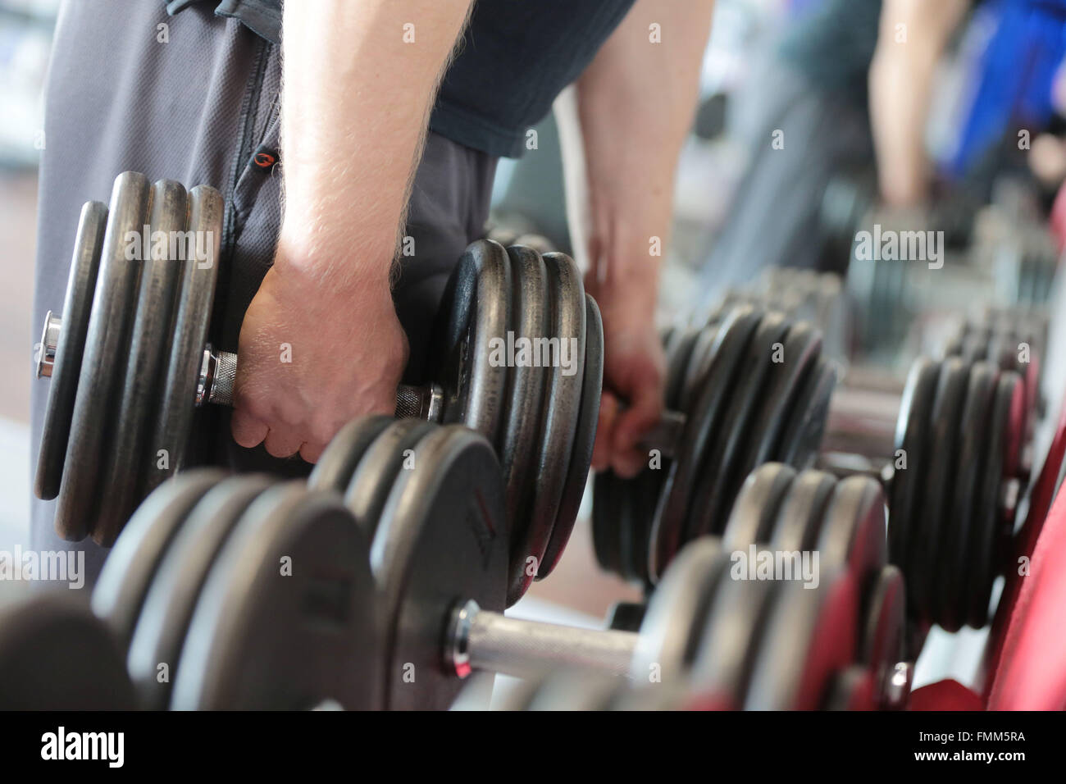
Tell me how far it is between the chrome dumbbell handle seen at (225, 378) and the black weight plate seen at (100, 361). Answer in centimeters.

approx 8.6 cm

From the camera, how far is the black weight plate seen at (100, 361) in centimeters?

82.9 cm from the camera.

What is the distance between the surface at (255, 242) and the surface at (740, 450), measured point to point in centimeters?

That's roughly 36.6 cm.

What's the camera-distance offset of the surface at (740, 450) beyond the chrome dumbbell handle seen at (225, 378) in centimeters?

Around 17.5 cm, I think.

